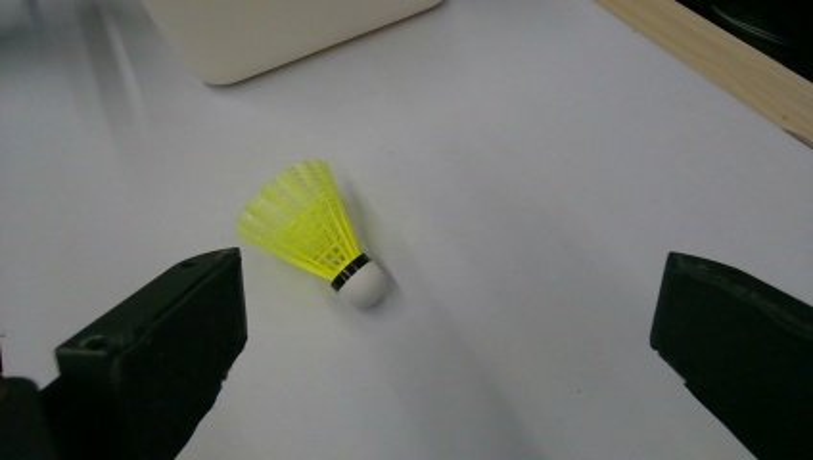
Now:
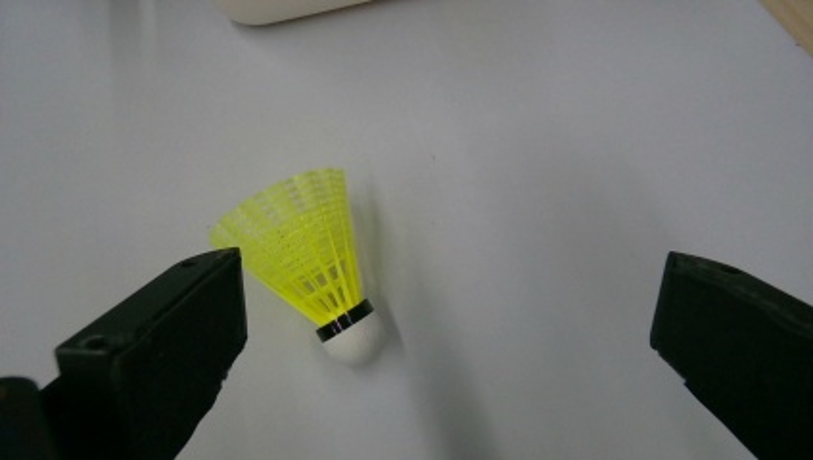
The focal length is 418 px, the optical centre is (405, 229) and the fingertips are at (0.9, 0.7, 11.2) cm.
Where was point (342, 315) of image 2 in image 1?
[348, 266]
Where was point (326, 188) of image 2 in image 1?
[319, 173]
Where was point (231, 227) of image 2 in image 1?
[254, 210]
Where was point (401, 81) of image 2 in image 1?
[353, 103]
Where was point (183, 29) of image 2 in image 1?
[165, 96]
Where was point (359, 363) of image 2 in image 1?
[368, 304]
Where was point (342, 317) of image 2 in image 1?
[348, 267]
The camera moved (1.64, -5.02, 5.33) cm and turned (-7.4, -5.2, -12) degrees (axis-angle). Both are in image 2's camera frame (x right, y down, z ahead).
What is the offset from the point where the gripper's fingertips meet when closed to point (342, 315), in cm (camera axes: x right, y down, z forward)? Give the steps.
Match in image 1: (348, 266)
Lens distortion: small
Without the rotation = (348, 266) rotated by (7.4, 5.2, 12) degrees = (385, 204)
Shift in y = 204 - 315 = -111 px
Pixels from centre = 204 - 229 = -25 px
Depth = (focal length * move down - pixels from centre * move ahead) / shift = (418 * (-5.02) - (-25) * 5.33) / (-111) = (-2098.36 - (-133.25)) / (-111) = -1965.11 / (-111) = 17.7 cm
Right of the camera = (x - centre x) * depth / focal length = (342 - 405) * 17.7 / 418 = -2.7 cm
Down from the camera = (y - centre y) * depth / focal length = (315 - 229) * 17.7 / 418 = 3.6 cm
From the fingertips = (right, down, depth) - fingertips = (-2.7, 3.6, 17.7) - (0.9, 0.7, 11.2) = (-3.6, 2.9, 6.5) cm
If I closed now, would that point be between the fingertips? no
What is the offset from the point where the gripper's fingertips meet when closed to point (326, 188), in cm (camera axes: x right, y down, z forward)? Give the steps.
Match in image 1: (319, 173)
Lens distortion: small
Without the rotation = (319, 173) rotated by (7.4, 5.2, 12) degrees = (375, 105)
Shift in y = 105 - 188 = -83 px
Pixels from centre = 105 - 229 = -124 px
Depth = (focal length * move down - pixels from centre * move ahead) / shift = (418 * (-5.02) - (-124) * 5.33) / (-83) = (-2098.36 - (-660.92)) / (-83) = -1437.44 / (-83) = 17.3 cm
Right of the camera = (x - centre x) * depth / focal length = (326 - 405) * 17.3 / 418 = -3.3 cm
Down from the camera = (y - centre y) * depth / focal length = (188 - 229) * 17.3 / 418 = -1.7 cm
From the fingertips = (right, down, depth) - fingertips = (-3.3, -1.7, 17.3) - (0.9, 0.7, 11.2) = (-4.2, -2.4, 6.1) cm
If I closed now, would that point be between the fingertips? no
